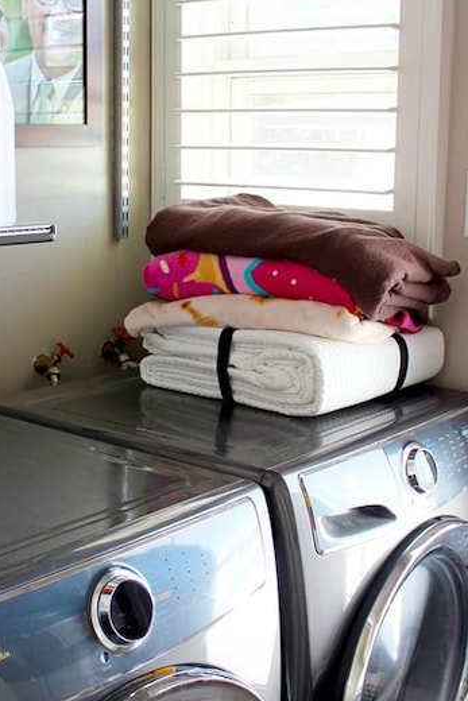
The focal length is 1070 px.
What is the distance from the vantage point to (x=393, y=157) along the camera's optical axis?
7.06 ft

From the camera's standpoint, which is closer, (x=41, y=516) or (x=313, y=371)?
(x=41, y=516)

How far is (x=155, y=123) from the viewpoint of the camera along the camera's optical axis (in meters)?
2.42

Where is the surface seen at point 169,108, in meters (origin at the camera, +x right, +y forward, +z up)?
(-0.15, 2.39, 0.54)

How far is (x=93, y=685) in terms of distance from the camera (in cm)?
122

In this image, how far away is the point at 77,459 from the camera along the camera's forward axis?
5.36 feet

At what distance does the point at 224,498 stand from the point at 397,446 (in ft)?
1.43

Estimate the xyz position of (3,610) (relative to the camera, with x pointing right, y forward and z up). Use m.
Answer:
(-0.25, 1.16, -0.28)

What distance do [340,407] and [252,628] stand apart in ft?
1.79

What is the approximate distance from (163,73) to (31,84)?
0.38 m

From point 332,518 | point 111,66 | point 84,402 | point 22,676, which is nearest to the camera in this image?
point 22,676

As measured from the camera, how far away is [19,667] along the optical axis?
1154 mm

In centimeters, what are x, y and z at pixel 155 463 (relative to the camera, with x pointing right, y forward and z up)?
(-12, 164, -17)

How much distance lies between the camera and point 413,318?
6.75 feet

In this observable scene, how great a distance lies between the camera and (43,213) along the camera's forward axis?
218cm

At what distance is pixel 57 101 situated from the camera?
2.17 metres

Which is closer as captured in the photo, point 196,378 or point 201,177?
point 196,378

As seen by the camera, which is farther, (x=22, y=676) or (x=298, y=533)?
(x=298, y=533)

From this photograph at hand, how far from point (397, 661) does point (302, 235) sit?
76 cm

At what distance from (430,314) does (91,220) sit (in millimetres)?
754

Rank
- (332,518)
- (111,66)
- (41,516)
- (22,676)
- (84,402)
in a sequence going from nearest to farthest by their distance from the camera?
1. (22,676)
2. (41,516)
3. (332,518)
4. (84,402)
5. (111,66)

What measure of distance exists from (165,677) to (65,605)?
0.16 metres

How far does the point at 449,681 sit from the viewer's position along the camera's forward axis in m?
1.93
